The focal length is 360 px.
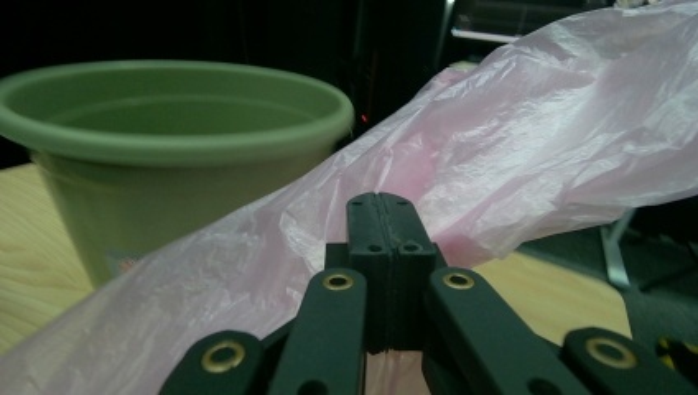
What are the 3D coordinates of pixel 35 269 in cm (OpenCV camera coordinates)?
(-30.9, 7.1, 35.1)

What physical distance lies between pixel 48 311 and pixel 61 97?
0.614ft

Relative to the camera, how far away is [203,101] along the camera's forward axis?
0.343 meters

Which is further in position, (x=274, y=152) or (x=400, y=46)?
(x=400, y=46)

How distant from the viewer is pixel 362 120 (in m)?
2.157

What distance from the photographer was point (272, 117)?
348mm

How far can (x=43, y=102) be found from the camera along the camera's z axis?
0.236 metres

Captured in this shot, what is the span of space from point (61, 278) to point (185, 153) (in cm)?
27.8

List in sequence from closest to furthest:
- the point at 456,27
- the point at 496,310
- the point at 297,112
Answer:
the point at 496,310 < the point at 297,112 < the point at 456,27

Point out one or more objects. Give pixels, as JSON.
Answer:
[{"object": "pink film", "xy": [493, 148]}]

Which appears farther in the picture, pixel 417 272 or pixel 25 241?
pixel 25 241

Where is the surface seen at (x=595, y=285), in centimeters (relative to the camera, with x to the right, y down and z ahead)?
(29.2, 10.4, 42.1)

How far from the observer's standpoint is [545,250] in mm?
1653

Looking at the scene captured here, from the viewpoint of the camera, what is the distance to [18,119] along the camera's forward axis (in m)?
0.176

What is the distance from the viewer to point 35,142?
0.567ft

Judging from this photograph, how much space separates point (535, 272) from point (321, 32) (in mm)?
1516

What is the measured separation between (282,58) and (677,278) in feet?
6.463

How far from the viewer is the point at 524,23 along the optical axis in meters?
1.606
